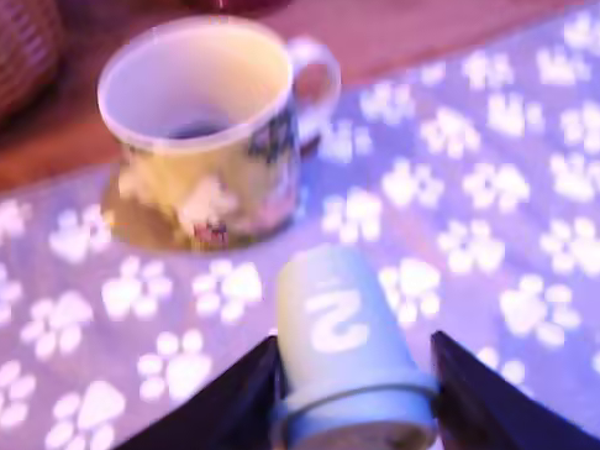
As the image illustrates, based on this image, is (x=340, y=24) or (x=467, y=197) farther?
(x=340, y=24)

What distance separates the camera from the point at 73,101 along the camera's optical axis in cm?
36.8

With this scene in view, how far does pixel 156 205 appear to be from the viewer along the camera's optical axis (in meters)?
0.298

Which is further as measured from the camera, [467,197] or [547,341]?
[467,197]

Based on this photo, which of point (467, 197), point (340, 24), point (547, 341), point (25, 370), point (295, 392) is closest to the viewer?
point (295, 392)

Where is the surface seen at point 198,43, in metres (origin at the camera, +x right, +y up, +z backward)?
(-0.048, 0.085, -0.266)

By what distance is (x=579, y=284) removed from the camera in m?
0.242

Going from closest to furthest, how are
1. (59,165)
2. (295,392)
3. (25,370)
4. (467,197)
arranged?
(295,392)
(25,370)
(467,197)
(59,165)

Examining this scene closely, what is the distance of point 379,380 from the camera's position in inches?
3.91

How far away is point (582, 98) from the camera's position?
315 millimetres

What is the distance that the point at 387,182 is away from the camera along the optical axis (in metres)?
0.292

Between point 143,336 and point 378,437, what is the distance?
16.8 centimetres

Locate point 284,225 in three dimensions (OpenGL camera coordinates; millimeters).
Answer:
(-8, 0, -282)

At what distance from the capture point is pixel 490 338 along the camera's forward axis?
231 millimetres

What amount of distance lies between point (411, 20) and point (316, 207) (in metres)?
0.182

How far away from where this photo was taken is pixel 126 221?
0.294 m

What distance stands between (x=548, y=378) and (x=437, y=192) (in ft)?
0.348

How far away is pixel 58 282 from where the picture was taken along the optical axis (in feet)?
0.902

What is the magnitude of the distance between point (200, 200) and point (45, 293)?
93 millimetres

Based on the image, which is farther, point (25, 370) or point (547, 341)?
point (25, 370)

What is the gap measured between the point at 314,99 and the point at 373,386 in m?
0.221

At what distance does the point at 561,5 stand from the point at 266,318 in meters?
0.303

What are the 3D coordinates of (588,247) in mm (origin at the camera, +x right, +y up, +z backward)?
(134, -11, -253)
